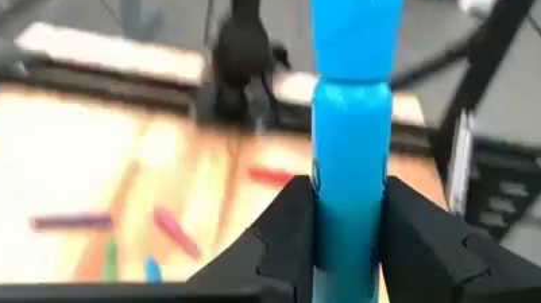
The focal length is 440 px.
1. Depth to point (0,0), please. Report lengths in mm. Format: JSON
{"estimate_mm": 2509}
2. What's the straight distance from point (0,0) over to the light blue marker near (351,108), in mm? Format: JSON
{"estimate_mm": 2983}
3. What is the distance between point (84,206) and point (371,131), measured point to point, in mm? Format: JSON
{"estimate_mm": 554}
